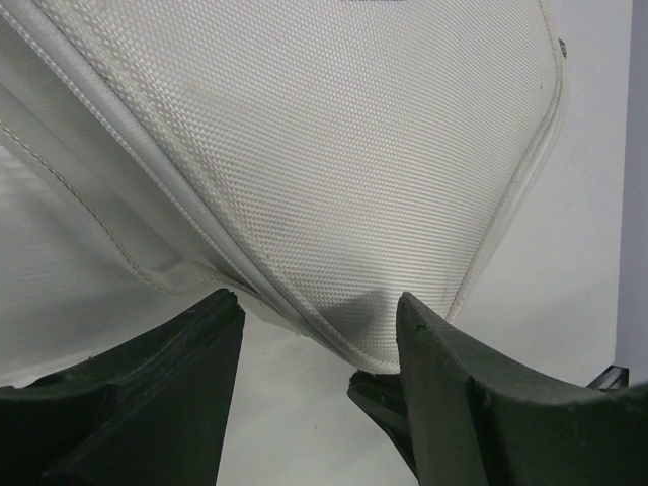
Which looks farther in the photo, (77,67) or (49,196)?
(49,196)

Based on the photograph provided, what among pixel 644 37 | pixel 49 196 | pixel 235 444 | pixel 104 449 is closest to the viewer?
pixel 104 449

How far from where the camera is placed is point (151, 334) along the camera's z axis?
0.330 feet

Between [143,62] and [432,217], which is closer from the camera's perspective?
[143,62]

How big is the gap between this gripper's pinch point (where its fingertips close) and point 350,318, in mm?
15

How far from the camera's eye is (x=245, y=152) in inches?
5.09

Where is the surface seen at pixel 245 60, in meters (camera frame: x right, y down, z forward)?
(-0.023, -0.053, 0.129)

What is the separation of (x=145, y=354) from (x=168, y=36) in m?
0.081

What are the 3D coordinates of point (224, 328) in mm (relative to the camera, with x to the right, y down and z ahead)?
(-28, 24, 122)

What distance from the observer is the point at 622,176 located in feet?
2.030

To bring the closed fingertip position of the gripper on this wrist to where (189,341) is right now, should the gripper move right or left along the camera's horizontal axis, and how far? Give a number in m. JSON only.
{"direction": "left", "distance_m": 0.027}

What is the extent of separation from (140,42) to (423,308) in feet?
0.331

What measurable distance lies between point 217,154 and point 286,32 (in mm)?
46

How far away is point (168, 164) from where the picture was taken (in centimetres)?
11.8

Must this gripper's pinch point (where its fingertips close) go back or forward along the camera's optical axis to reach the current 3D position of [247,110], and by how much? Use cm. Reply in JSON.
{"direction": "back", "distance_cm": 2.0}

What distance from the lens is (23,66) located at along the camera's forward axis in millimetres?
115

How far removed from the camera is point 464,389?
0.068 meters

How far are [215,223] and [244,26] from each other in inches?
2.27

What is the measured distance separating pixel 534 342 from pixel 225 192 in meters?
0.444

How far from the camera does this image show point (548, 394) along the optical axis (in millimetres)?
63

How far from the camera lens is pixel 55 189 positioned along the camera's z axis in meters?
0.171

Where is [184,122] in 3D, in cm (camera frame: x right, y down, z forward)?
(-3.7, -3.2, 11.8)

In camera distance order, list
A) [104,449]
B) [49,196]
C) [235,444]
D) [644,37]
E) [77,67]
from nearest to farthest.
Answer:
[104,449] → [77,67] → [49,196] → [235,444] → [644,37]

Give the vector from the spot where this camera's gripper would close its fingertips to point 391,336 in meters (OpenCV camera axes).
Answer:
(0.028, 0.017, 0.018)

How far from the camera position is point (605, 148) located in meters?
0.564

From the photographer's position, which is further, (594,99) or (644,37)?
(644,37)

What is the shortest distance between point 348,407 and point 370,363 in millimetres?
143
